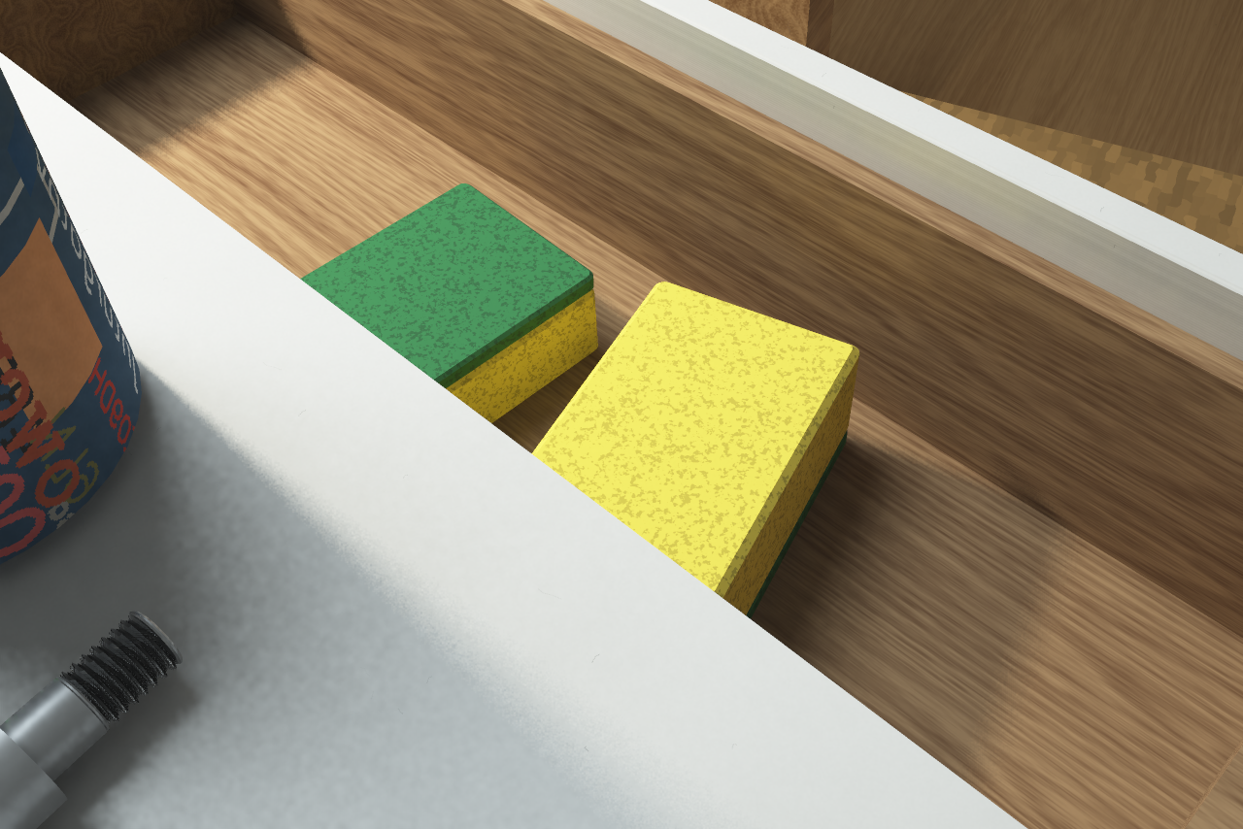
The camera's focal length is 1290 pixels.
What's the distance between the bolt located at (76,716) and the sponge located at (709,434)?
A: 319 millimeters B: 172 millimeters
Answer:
B: 172 millimeters
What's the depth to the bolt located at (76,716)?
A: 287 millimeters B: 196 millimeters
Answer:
B: 196 millimeters
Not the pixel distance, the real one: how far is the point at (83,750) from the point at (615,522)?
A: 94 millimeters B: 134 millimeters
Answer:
A: 94 millimeters
